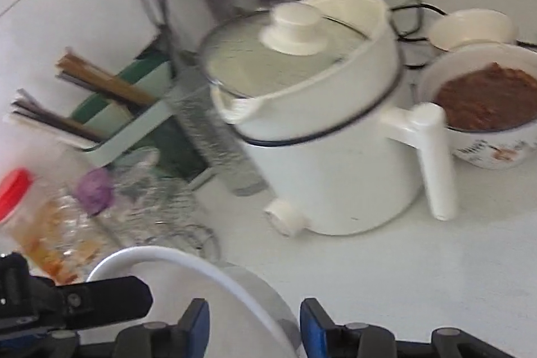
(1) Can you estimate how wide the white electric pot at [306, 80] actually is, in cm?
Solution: 14.6 cm
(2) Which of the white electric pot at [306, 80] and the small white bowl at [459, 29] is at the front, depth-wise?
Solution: the white electric pot
